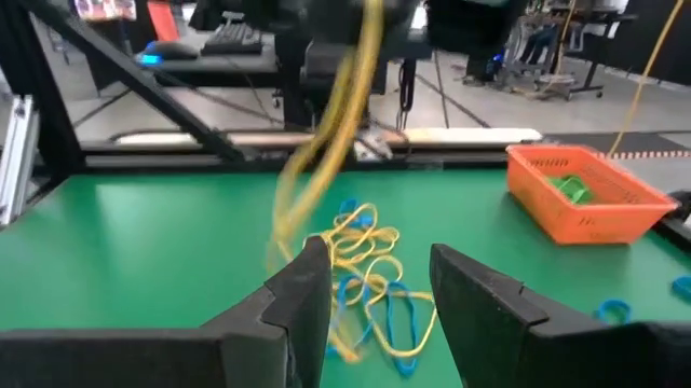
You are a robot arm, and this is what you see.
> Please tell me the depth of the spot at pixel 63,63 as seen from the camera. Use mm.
4081 mm
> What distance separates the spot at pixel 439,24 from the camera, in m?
0.181 m
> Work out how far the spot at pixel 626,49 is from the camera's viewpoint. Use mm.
4412 mm
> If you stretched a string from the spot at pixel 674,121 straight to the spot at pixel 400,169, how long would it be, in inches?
172.2 in
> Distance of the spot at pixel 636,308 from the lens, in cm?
30.1 cm
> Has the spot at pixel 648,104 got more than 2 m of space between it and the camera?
yes
